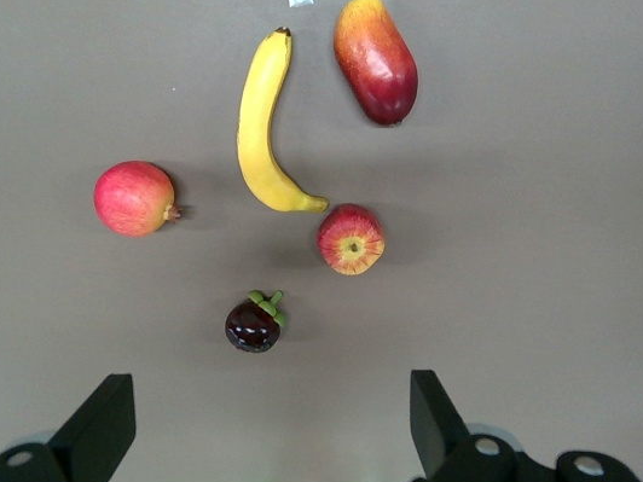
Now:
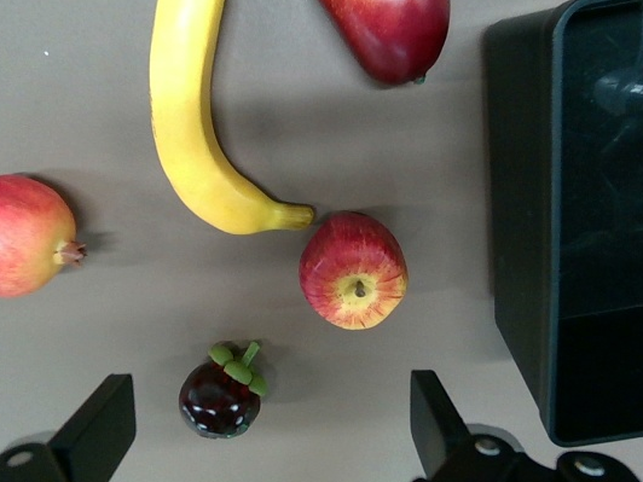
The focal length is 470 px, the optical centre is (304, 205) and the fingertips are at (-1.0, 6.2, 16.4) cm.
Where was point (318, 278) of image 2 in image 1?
[329, 237]
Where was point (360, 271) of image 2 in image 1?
[355, 234]
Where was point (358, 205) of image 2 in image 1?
[357, 201]
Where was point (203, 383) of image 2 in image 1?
[243, 312]
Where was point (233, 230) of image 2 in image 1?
[277, 207]
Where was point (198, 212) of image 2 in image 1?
[256, 193]
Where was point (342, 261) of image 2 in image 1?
[344, 227]
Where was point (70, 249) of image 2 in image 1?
[173, 210]
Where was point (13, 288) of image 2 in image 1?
[139, 229]
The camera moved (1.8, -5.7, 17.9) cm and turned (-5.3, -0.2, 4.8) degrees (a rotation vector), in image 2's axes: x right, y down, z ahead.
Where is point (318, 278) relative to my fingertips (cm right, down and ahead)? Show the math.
In image 1: (329, 237)
Lens distortion: small
With the camera's turn undone = (329, 237) rotated by (5.3, 0.2, -4.8) degrees = (331, 191)
Shift in y = 191 − 278 = -87 px
Pixels from centre = 191 − 205 = -14 px
Depth = (focal length × move down − pixels from centre × move ahead) ÷ shift = (470 × (-5.7) − (-14) × 17.9) ÷ (-87) = (-2679 − (-250.6)) ÷ (-87) = -2428.4 ÷ (-87) = 27.9 cm
Right of the camera = (x − centre x) × depth ÷ focal length = (318 − 304) × 27.9 ÷ 470 = 0.8 cm
Down from the camera = (y − centre y) × depth ÷ focal length = (278 − 205) × 27.9 ÷ 470 = 4.3 cm
Offset = (right, down, depth) − fingertips = (0.8, 4.3, 27.9) − (-1.0, 6.2, 16.4) = (1.8, -1.9, 11.5) cm
Between the fingers? no
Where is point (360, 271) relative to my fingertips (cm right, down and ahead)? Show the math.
In image 1: (355, 234)
Lens distortion: small
With the camera's turn undone = (355, 234) rotated by (5.3, 0.2, -4.8) degrees = (357, 186)
Shift in y = 186 − 271 = -85 px
Pixels from centre = 186 − 205 = -19 px
Depth = (focal length × move down − pixels from centre × move ahead) ÷ shift = (470 × (-5.7) − (-19) × 17.9) ÷ (-85) = (-2679 − (-340.1)) ÷ (-85) = -2338.9 ÷ (-85) = 27.5 cm
Right of the camera = (x − centre x) × depth ÷ focal length = (360 − 304) × 27.5 ÷ 470 = 3.3 cm
Down from the camera = (y − centre y) × depth ÷ focal length = (271 − 205) × 27.5 ÷ 470 = 3.9 cm
Offset = (right, down, depth) − fingertips = (3.3, 3.9, 27.5) − (-1.0, 6.2, 16.4) = (4.3, -2.3, 11.1) cm
Between the fingers? no
